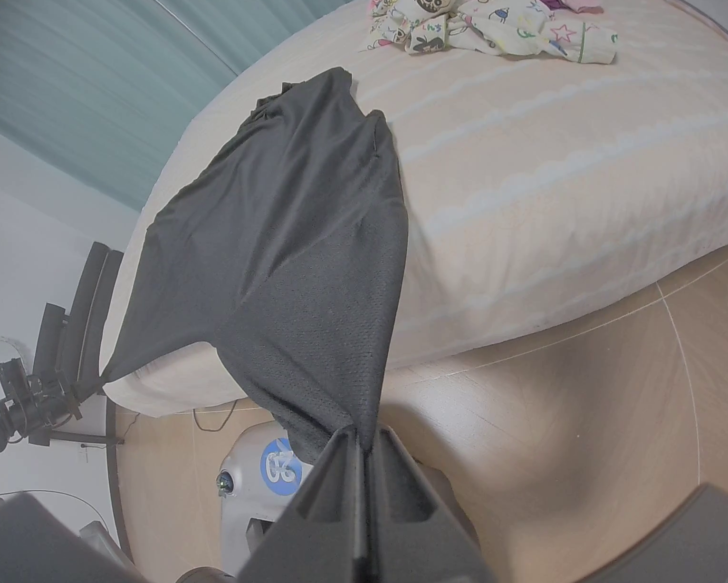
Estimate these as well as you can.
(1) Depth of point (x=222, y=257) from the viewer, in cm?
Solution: 26.8 cm
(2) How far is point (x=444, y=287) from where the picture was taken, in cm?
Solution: 17.8 cm
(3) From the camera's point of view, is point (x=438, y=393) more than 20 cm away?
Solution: Yep
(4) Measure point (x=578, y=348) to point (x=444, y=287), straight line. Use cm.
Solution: 46.7 cm
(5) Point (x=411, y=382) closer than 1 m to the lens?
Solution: Yep
